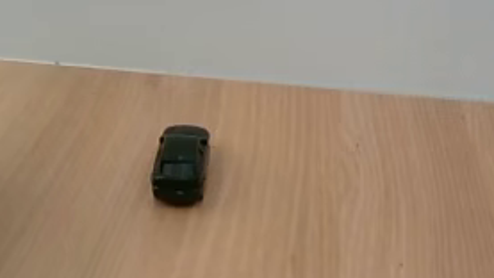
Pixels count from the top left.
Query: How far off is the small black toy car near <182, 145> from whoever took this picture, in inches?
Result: 14.9 inches
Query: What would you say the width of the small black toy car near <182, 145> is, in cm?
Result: 2.7 centimeters
